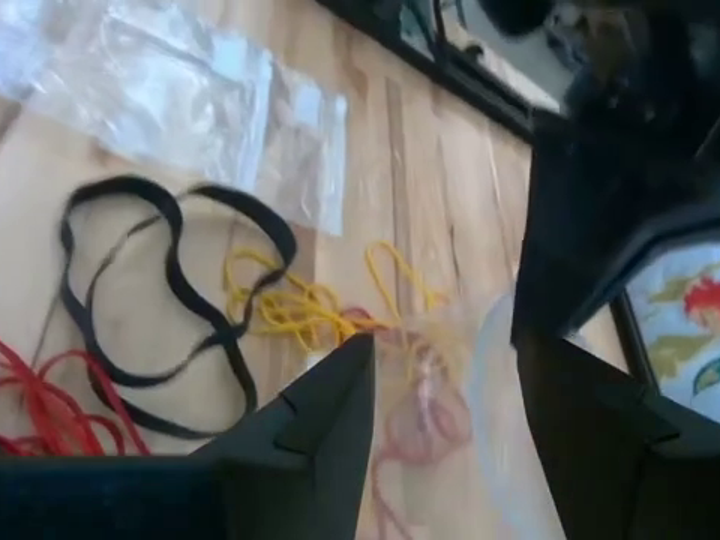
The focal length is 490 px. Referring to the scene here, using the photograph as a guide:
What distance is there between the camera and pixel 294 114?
0.390 meters

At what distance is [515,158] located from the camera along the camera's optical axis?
23.83 inches

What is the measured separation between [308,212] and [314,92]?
13.0cm

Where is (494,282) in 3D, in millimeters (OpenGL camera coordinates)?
(127, -12, -452)

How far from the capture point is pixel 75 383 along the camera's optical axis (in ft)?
0.730

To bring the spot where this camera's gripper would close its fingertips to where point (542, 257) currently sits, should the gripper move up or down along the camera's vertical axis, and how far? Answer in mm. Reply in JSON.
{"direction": "up", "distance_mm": 23}

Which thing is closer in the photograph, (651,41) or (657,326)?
(651,41)

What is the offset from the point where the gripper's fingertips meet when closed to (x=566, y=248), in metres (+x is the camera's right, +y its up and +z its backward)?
(0.046, 0.025, -0.042)

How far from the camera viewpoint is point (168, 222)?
28.2 centimetres

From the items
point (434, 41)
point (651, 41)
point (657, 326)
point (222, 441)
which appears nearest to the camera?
point (222, 441)

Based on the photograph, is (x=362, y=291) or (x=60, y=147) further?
(x=362, y=291)

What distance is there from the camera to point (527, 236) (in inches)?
6.27

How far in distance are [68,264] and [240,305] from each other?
86mm

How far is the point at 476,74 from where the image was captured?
0.617 meters

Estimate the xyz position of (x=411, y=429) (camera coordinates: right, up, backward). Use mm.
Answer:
(35, -105, -318)

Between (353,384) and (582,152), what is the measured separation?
0.356 feet

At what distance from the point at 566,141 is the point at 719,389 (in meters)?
1.277

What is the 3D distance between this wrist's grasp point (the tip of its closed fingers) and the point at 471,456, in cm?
26.3

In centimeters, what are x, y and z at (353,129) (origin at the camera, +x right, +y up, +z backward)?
(-0.5, 12.3, -43.1)

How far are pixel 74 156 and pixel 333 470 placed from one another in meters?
0.269

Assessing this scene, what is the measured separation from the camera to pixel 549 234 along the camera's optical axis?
0.503ft

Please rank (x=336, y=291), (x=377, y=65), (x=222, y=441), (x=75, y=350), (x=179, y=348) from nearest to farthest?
(x=222, y=441)
(x=75, y=350)
(x=179, y=348)
(x=336, y=291)
(x=377, y=65)

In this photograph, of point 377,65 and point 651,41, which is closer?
point 651,41

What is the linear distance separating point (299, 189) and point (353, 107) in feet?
0.437

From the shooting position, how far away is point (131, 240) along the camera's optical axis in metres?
0.266

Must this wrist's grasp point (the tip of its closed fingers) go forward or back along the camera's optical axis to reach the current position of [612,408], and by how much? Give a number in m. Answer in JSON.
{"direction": "back", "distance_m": 0.043}

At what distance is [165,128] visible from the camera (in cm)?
31.3
